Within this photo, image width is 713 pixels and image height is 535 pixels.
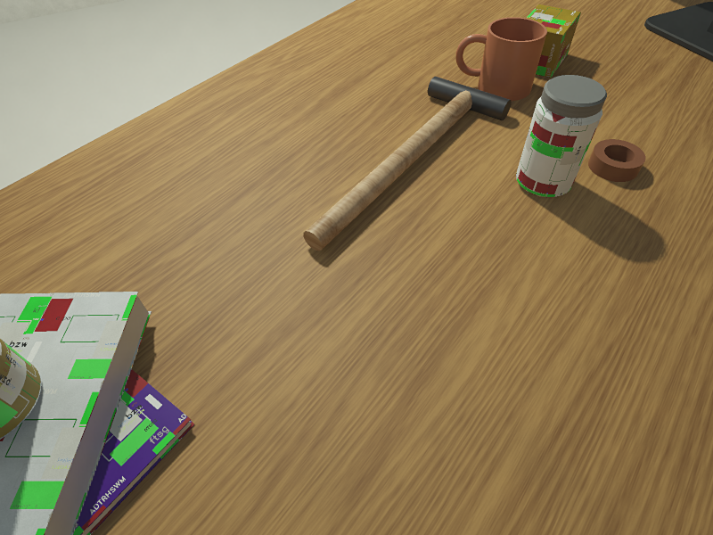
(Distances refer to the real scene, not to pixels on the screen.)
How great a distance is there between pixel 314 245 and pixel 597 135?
0.389 meters

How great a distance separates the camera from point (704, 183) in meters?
0.505

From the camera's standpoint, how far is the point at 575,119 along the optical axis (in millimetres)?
424

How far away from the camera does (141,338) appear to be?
15.32 inches

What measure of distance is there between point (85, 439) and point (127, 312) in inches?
3.94

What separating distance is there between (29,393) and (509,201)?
0.462 meters

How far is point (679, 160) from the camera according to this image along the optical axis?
0.532 metres

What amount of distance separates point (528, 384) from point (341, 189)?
0.939 ft

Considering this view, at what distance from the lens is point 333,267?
447 mm

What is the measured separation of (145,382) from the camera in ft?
1.193

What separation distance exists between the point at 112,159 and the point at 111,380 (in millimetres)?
341

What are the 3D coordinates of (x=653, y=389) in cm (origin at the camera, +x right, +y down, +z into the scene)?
(23.2, 9.5, 35.6)

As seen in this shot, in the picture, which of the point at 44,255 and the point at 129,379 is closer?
the point at 129,379

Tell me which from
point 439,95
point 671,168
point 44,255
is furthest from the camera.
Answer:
point 439,95

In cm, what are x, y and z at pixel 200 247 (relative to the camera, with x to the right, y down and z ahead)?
(-16.1, -2.1, 47.1)

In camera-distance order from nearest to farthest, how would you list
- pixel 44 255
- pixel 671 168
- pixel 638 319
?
1. pixel 638 319
2. pixel 44 255
3. pixel 671 168

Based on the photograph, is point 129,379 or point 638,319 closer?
point 129,379

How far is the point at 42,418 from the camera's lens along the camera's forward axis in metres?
0.316

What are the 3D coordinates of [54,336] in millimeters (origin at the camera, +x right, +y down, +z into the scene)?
(-238, 54, 359)

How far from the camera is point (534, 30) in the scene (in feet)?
1.992

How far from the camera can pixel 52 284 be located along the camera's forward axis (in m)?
0.446

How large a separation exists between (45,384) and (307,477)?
203mm

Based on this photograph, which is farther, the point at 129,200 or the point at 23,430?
the point at 129,200
